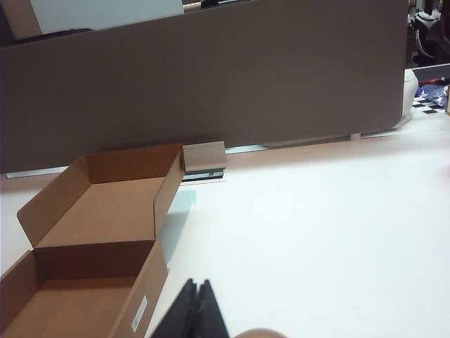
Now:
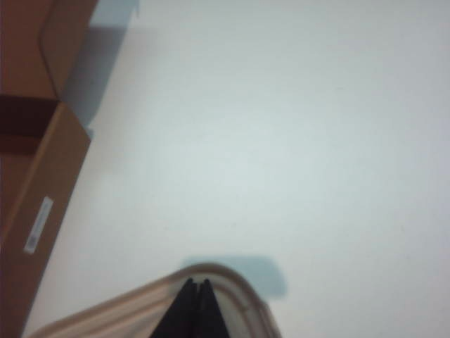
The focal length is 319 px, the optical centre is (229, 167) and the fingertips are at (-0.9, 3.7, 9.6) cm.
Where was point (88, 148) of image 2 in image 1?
[166, 277]
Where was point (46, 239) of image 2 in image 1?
[143, 325]
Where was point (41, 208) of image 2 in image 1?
[142, 303]
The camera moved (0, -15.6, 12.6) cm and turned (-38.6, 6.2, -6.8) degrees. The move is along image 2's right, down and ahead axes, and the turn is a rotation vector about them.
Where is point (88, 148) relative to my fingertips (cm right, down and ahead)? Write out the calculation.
Same point in image 1: (166, 277)
Lens distortion: small
Without the rotation = (166, 277) rotated by (38.6, -6.2, 6.8) degrees = (127, 43)
Parallax in y = 43 - 148 = -105 px
Pixels from centre = 43 - 167 = -124 px
Depth = (focal length × move down - pixels from centre × move ahead) / parallax = (319 × (-15.6) - (-124) × 12.6) / (-105) = (-4976.4 - (-1562.4)) / (-105) = -3414 / (-105) = 32.5 cm
Right of the camera = (x - centre x) × depth / focal length = (88 - 229) × 32.5 / 319 = -14.4 cm
Down from the camera = (y - centre y) × depth / focal length = (148 - 167) × 32.5 / 319 = -1.9 cm
From the fingertips = (right, down, depth) - fingertips = (-14.4, -1.9, 32.5) - (-0.9, 3.7, 9.6) = (-13.5, -5.6, 22.9) cm
Between the fingers? no
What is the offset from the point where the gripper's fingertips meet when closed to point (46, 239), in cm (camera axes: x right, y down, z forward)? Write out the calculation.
Same point in image 1: (143, 325)
Lens distortion: small
Without the rotation = (143, 325) rotated by (38.6, -6.2, 6.8) degrees = (107, 87)
Parallax in y = 87 - 239 = -152 px
Pixels from centre = 87 - 167 = -80 px
Depth = (focal length × move down - pixels from centre × move ahead) / parallax = (319 × (-15.6) - (-80) × 12.6) / (-152) = (-4976.4 - (-1008)) / (-152) = -3968.4 / (-152) = 26.1 cm
Right of the camera ≈ -14.8 cm
Down from the camera ≈ 5.8 cm
From the fingertips = (right, down, depth) - fingertips = (-14.8, 5.8, 26.1) - (-0.9, 3.7, 9.6) = (-13.9, 2.1, 16.5) cm
Between the fingers? no
